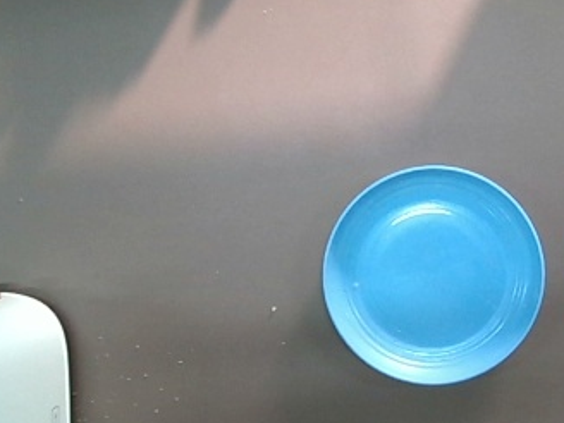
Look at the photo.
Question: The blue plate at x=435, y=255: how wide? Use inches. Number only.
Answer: 7.8

